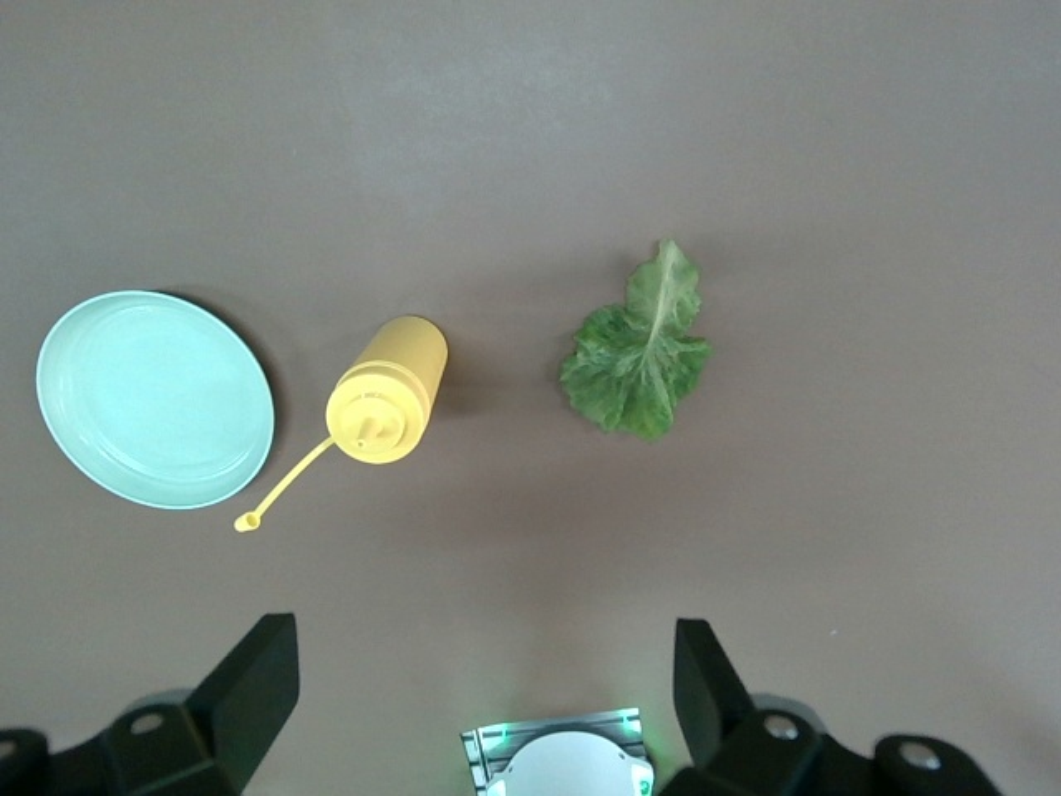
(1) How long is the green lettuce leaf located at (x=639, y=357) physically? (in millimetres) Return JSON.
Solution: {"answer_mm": 159}
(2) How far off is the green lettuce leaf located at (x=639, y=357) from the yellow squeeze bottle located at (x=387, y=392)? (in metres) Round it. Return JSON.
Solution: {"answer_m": 0.23}
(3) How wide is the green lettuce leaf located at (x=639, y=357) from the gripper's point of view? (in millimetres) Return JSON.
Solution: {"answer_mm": 107}
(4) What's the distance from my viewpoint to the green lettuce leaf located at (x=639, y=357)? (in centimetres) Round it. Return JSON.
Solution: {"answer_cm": 54}
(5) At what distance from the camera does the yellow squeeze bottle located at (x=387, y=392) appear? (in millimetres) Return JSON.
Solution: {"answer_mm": 398}
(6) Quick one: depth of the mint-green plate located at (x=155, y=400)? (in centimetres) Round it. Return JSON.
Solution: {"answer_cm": 56}
